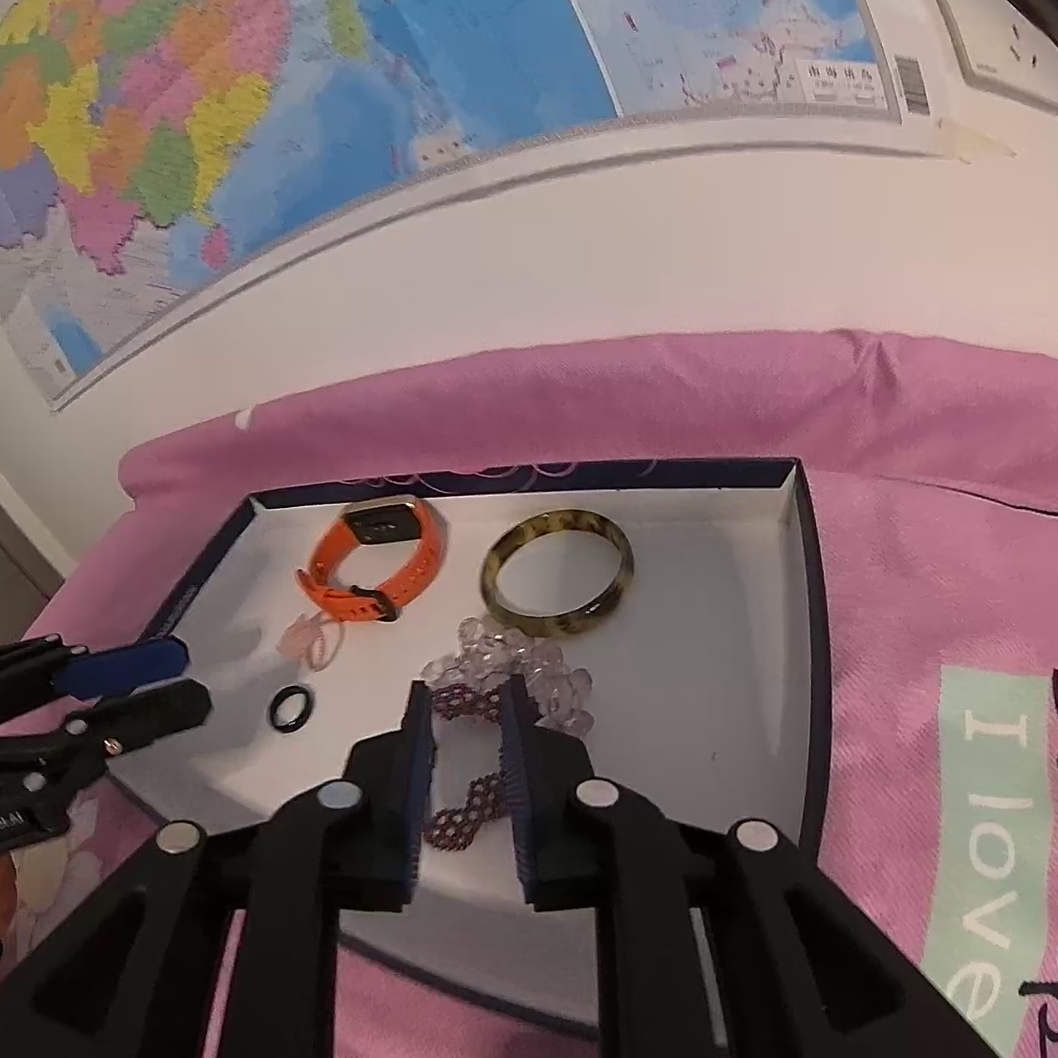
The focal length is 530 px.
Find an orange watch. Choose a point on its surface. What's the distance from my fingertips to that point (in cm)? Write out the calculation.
Where the fingertips would meet: pixel (467, 711), depth ~ 12.9 cm
Orange watch: pixel (391, 517), depth ~ 24.8 cm
Forward = object depth - fingertip depth = 24.8 - 12.9 = 11.9 cm
Right of the fingertips ~ -3.5 cm
Down from the fingertips ~ -6.0 cm
Distance = sqrt(forward**2 + right**2 + down**2) = sqrt(11.9**2 + (-3.5)**2 + (-6.0)**2) = 13.8 cm
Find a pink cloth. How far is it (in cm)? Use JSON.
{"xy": [861, 393], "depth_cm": 18.6}
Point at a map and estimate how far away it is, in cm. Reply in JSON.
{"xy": [97, 204], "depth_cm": 28.0}
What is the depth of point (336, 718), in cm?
20.0
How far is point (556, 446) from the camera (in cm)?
28.7
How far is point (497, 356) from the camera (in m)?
0.28
